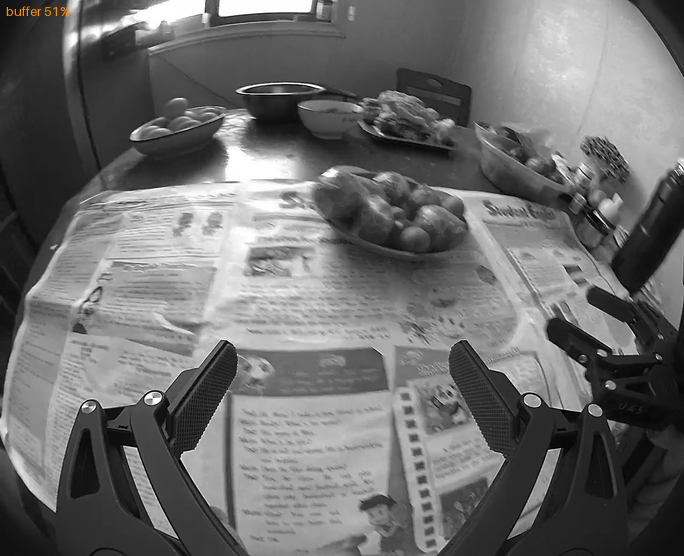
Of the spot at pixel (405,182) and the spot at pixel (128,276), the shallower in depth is the spot at pixel (128,276).
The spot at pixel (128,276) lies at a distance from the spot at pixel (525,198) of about five hundred sixty-three millimetres.
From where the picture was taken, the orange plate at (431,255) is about two hundred ten millimetres away.
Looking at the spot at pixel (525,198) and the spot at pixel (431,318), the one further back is the spot at pixel (525,198).
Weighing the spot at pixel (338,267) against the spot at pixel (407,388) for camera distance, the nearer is the spot at pixel (407,388).
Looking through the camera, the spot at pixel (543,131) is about three hundred eighty-eight millimetres away.
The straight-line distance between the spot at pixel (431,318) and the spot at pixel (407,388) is sixty-three millimetres.
